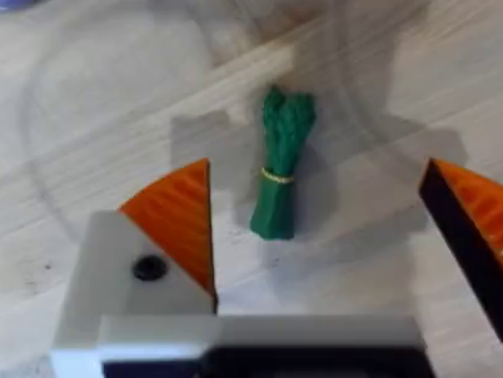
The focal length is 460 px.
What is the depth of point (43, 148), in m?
0.32
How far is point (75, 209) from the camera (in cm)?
32.6
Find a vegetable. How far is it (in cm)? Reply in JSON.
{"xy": [283, 163], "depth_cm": 27.7}
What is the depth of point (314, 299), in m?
0.32
